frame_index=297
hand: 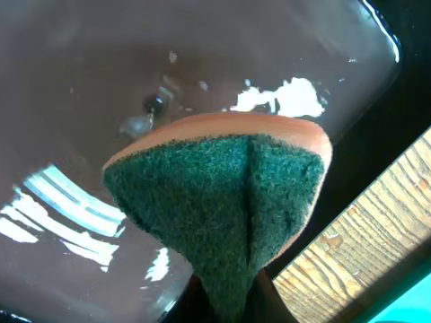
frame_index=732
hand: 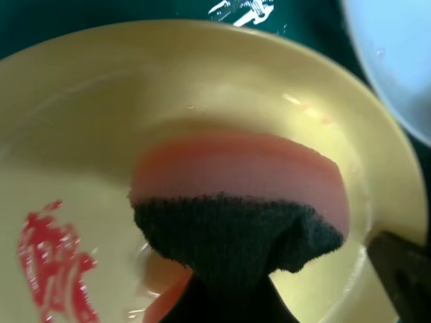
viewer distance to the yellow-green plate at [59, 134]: 9.2 cm.
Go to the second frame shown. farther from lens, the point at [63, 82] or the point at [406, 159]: The point at [406, 159].
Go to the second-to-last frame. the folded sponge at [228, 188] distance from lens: 6.5 cm.
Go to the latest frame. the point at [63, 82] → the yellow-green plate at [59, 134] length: 1.7 cm.
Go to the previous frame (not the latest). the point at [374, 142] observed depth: 14.2 cm.
